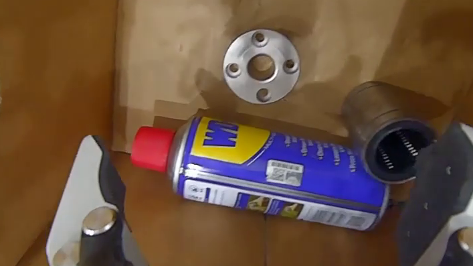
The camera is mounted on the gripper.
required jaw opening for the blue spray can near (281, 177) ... 6.0 cm.
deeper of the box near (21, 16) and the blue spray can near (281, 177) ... The blue spray can.
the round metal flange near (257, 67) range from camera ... 24.3 cm.
